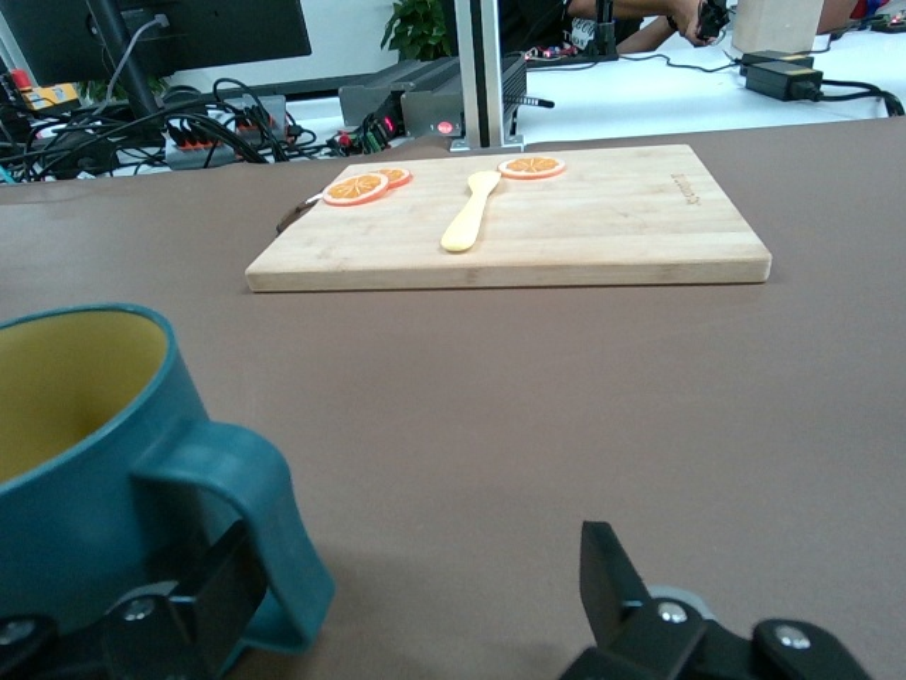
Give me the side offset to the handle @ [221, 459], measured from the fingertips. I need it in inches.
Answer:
1.7 in to the left
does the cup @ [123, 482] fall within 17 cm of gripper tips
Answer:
Yes
